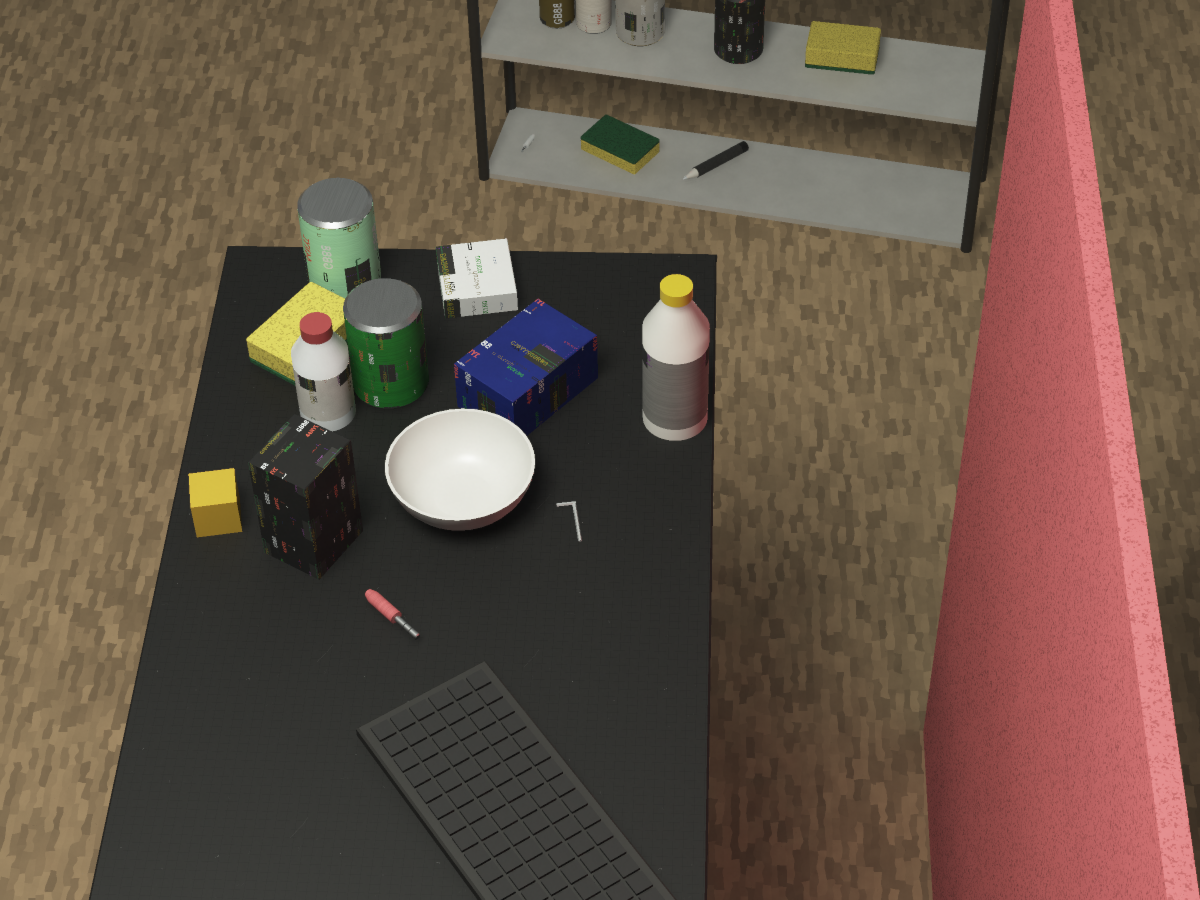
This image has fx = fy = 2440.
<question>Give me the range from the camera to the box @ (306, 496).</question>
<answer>Roughly 2.12 m from the viewpoint.</answer>
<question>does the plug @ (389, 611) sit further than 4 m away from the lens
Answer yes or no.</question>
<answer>no</answer>
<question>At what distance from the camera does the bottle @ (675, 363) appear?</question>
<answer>2.24 m from the camera.</answer>
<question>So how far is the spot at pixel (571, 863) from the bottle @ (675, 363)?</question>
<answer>My estimate is 0.50 m.</answer>
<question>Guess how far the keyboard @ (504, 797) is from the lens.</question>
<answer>I'd say 2.03 m.</answer>
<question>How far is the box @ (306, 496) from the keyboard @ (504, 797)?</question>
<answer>The distance is about 0.32 m.</answer>
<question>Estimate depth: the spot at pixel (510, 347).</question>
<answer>It's about 2.32 m away.</answer>
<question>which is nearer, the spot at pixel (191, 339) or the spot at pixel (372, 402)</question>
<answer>The spot at pixel (372, 402) sits closer.</answer>
